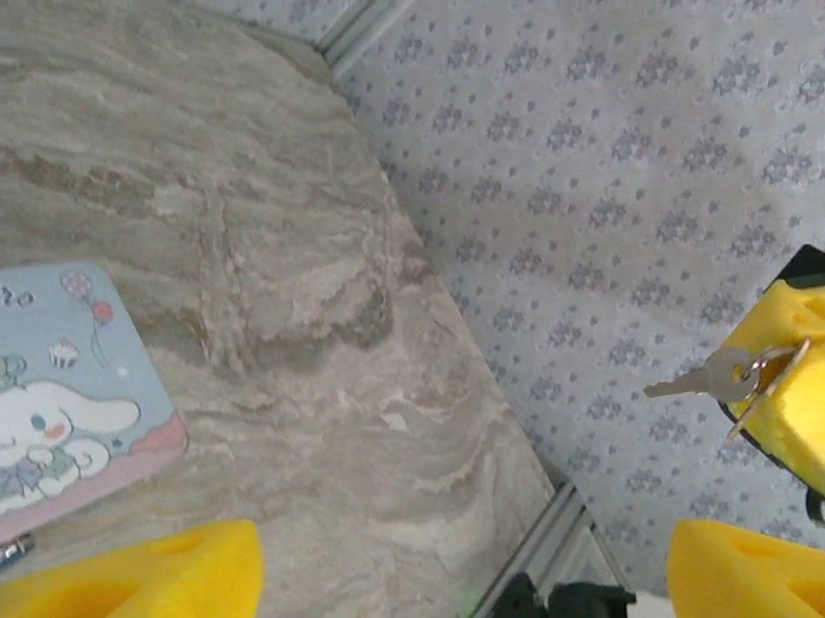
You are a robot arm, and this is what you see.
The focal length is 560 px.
Which side of the fingers is the light blue cartoon-printed box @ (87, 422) on, and how far over (m)? Digits only. Positive means right. -> -0.196
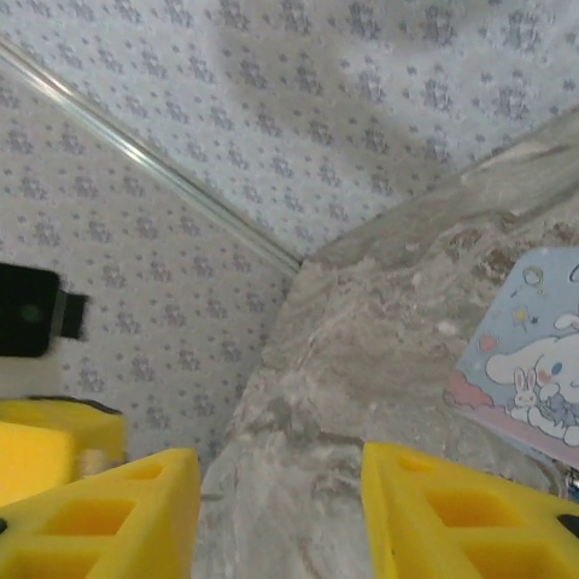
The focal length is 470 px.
Which side of the fingers is the light blue cartoon-printed box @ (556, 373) on, and how far over (m)? Digits only. Positive means right. -> 0.157
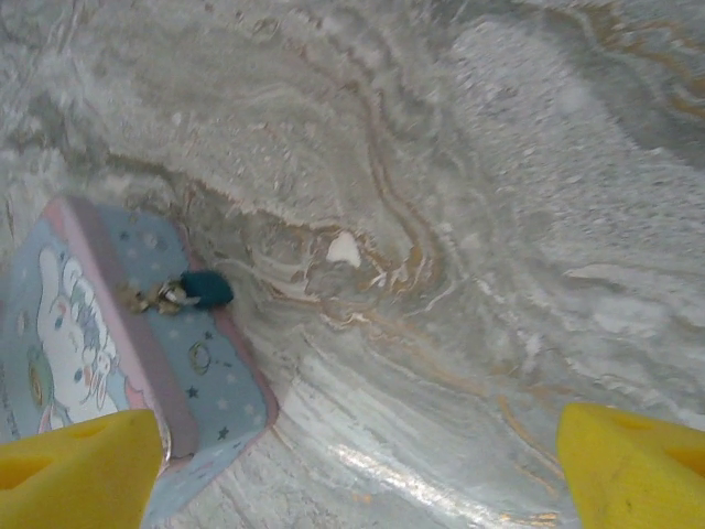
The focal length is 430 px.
Which side of the fingers is the pink-and-blue cartoon-printed box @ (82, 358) on, and how far over (m)? Digits only. Count right as positive. -> -0.142
